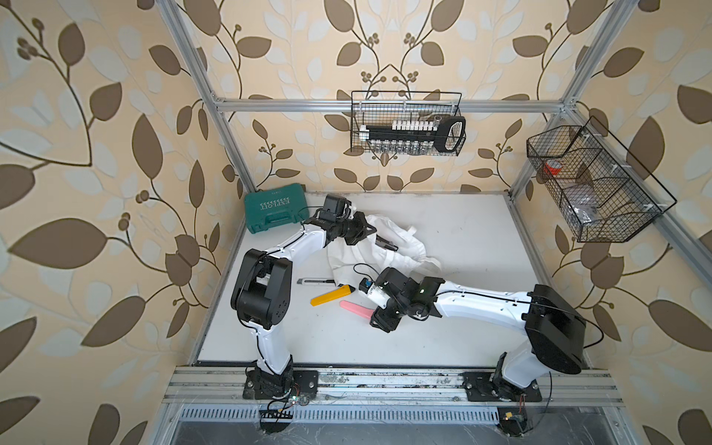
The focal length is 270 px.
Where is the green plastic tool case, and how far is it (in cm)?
(282, 205), 111.9 cm
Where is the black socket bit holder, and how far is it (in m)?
(400, 137), 0.873 m
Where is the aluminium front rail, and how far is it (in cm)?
(554, 390), 72.5 cm
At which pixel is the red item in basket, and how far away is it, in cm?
(551, 166), 89.1 cm
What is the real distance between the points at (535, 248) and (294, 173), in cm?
105.3
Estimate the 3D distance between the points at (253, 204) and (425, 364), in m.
0.866
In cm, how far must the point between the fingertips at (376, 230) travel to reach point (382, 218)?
4.6
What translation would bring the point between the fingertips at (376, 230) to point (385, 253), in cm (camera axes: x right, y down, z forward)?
2.6, 6.9, -6.1
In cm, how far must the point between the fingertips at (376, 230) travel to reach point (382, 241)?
9.8
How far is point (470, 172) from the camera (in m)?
1.179
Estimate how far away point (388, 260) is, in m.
0.855
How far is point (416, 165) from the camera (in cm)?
115.5
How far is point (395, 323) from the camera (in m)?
0.728
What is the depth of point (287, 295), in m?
0.528
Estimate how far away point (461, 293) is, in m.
0.549
